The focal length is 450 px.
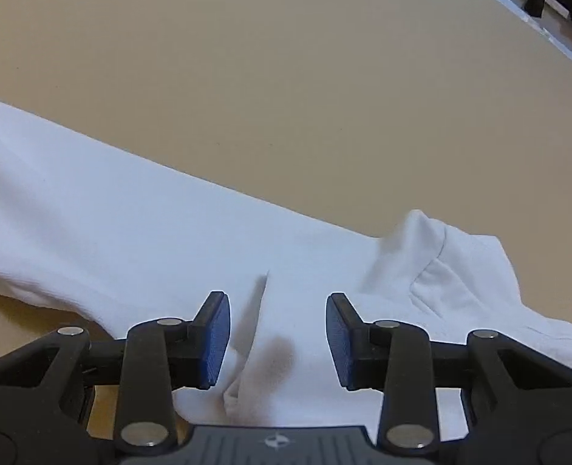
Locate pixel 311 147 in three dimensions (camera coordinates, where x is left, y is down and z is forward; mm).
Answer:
(-19, -66, 343)

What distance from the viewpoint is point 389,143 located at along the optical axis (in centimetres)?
38.8

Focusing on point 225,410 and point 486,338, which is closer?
point 486,338

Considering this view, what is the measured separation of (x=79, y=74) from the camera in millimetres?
288

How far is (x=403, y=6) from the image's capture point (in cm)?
62.4

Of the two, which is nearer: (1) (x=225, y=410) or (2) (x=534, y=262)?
(1) (x=225, y=410)

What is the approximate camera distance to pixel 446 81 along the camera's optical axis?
521mm

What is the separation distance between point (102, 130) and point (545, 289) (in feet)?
1.29

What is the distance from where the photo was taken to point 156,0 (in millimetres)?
376

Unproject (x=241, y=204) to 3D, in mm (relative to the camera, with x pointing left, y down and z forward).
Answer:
(28, -17, 279)

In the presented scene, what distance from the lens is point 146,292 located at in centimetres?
22.0

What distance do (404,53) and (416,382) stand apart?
51.9cm

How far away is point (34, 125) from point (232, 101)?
6.00 inches

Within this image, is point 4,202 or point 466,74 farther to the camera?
point 466,74

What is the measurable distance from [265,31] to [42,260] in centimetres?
32.1

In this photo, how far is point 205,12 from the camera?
1.291ft

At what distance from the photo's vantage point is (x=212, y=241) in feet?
0.84
